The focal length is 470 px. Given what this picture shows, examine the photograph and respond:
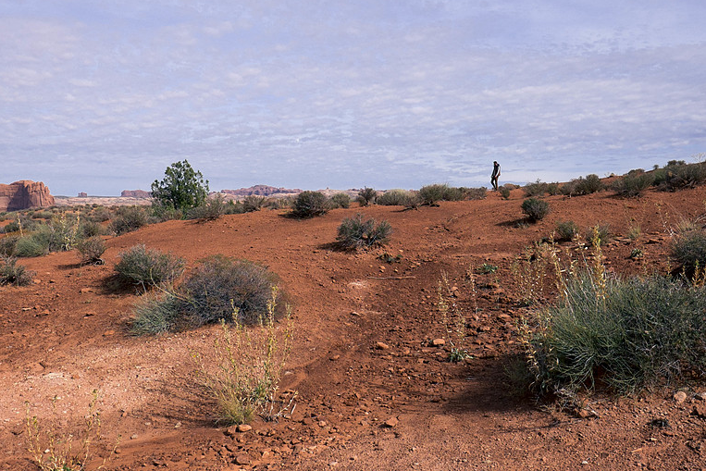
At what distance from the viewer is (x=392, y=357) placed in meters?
5.80

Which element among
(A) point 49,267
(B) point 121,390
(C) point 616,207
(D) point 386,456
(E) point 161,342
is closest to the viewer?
(D) point 386,456

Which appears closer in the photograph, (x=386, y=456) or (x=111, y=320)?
(x=386, y=456)

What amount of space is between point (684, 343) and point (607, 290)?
2.60 ft

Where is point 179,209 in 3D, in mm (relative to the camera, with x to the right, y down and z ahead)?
(-7461, -1109, 19788)

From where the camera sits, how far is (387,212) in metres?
15.0

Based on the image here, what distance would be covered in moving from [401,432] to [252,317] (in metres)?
3.20

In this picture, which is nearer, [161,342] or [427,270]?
[161,342]

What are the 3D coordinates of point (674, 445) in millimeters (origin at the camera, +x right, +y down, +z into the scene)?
(2014, 1323, 3245)

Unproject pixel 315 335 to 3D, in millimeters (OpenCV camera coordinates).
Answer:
(-536, 1364, 6528)

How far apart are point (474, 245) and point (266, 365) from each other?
22.6ft

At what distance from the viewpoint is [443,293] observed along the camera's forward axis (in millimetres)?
7816

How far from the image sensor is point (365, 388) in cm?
500

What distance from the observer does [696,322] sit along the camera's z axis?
396 cm

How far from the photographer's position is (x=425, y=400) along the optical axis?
15.0 feet

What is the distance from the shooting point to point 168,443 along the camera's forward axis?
4005 millimetres

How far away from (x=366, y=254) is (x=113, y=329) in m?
5.21

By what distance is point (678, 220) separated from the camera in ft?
33.2

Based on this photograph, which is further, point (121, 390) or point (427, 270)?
point (427, 270)

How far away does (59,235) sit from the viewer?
11.7 meters

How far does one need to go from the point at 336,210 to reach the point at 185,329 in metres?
9.06

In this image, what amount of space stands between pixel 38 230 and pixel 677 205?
16374mm

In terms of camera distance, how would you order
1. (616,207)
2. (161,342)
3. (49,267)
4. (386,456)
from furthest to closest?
1. (616,207)
2. (49,267)
3. (161,342)
4. (386,456)
